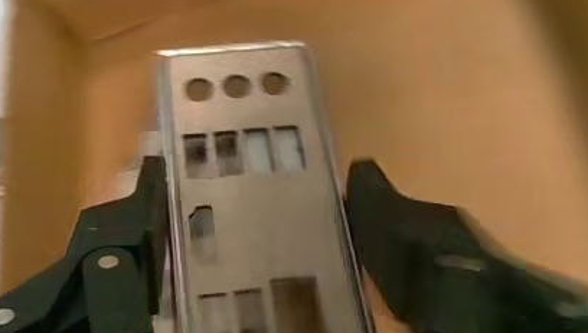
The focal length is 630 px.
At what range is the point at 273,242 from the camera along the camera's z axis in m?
0.16

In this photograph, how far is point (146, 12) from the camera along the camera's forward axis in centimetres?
26.6

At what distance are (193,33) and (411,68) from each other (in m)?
0.09

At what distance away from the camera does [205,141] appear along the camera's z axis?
0.556 ft

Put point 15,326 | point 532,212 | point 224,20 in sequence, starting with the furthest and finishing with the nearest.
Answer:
1. point 224,20
2. point 532,212
3. point 15,326

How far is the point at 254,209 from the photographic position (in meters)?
0.16

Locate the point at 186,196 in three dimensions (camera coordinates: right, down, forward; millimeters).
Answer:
(-28, 8, 161)

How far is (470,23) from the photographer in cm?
24.2

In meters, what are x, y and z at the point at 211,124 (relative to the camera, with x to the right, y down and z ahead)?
(-0.023, -0.011, 0.171)

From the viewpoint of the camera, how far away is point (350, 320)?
5.90 inches

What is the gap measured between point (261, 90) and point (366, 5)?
0.10 meters

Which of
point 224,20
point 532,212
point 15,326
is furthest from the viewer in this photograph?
point 224,20

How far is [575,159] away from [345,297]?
0.11 meters

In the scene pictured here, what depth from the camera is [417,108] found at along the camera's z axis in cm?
23.1

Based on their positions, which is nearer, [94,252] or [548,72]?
[94,252]

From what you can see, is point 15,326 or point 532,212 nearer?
point 15,326

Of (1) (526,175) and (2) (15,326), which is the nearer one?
(2) (15,326)

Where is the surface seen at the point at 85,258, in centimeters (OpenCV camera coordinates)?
(-4.1, 1.8, 11.8)

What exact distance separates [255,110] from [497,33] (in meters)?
0.11

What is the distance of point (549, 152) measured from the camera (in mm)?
220

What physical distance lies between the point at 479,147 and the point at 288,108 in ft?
0.26

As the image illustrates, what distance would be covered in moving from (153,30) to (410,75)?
0.369ft

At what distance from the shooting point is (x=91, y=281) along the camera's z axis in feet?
0.36
